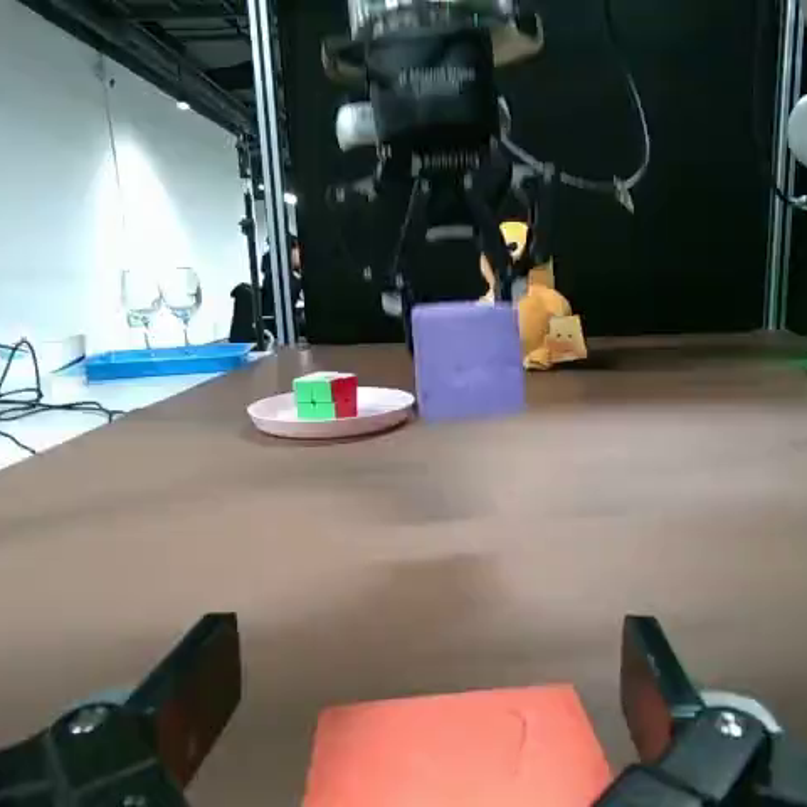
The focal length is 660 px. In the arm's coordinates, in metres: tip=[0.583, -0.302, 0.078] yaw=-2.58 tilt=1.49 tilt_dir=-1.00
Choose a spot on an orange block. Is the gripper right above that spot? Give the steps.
Orange block: at (496, 747)
Spot straight below the gripper: (438, 689)
Gap right in the picture: about 0.013 m
Gap up in the picture: about -0.020 m
Picture right, in the arm's axes = (cos(yaw), sin(yaw)) = (cos(-2.58), sin(-2.58)) = (-0.846, -0.533)
Picture up, in the arm's axes = (-sin(yaw), cos(yaw)) = (0.533, -0.846)
Move = gap right * picture right + gap up * picture up = 0.013 * (-0.846, -0.533) + (-0.020) * (0.533, -0.846) = (-0.022, 0.010) m
Target = tip + move = (0.583, -0.302) + (-0.022, 0.010) = (0.561, -0.292) m
Distance to move = sqrt((-0.022)^2 + 0.010^2) = 0.024 m
Lined up (within 0.02 m)? 0.024 >= 0.02, so no
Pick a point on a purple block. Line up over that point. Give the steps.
Purple block: at (468, 348)
Spot straight below the gripper: (438, 689)
Gap right in the picture: about 0.006 m
Gap up in the picture: about 0.202 m
Picture right, in the arm's axes = (cos(yaw), sin(yaw)) = (cos(-2.58), sin(-2.58)) = (-0.846, -0.533)
Picture up, in the arm's axes = (-sin(yaw), cos(yaw)) = (0.533, -0.846)
Move = gap right * picture right + gap up * picture up = 0.006 * (-0.846, -0.533) + 0.202 * (0.533, -0.846) = (0.103, -0.174) m
Target = tip + move = (0.583, -0.302) + (0.103, -0.174) = (0.686, -0.476) m
Distance to move = sqrt(0.103^2 + (-0.174)^2) = 0.202 m
Lined up already (within 0.02 m)? 0.202 >= 0.02, so no
